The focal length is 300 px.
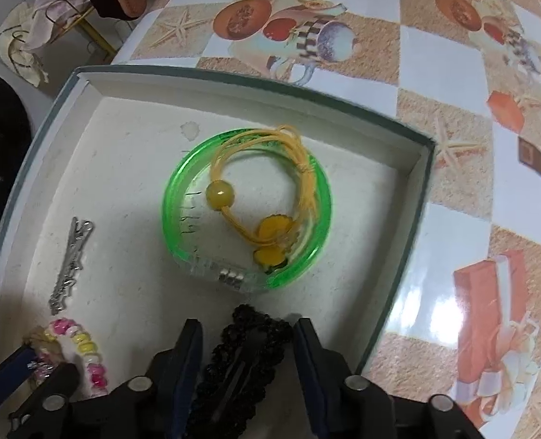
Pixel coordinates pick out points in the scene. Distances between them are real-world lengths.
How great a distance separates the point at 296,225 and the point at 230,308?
49 mm

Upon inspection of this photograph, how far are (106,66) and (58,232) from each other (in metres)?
0.112

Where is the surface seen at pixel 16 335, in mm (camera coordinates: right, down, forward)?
(-193, 83, 150)

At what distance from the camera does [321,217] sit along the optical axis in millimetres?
126

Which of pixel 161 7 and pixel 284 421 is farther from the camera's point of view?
pixel 161 7

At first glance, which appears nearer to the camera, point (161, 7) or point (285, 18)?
point (285, 18)

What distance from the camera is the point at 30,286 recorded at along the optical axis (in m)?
0.155

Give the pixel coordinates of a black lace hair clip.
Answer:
[240, 368]

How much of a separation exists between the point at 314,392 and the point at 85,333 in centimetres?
13.8

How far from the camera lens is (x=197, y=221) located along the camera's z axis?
143mm

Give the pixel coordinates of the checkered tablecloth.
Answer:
[495,166]

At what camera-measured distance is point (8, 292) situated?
14.2 centimetres

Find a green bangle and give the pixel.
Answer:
[250, 219]

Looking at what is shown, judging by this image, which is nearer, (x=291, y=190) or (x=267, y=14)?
(x=291, y=190)

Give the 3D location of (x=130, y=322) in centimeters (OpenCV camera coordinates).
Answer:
(-7.4, 5.3, 13.7)

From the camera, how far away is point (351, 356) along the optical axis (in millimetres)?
110

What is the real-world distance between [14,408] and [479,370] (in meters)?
0.331

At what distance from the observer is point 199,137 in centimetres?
15.6

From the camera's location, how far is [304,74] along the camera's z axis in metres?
0.162

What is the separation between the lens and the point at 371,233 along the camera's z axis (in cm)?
13.3

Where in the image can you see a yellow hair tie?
[269, 185]
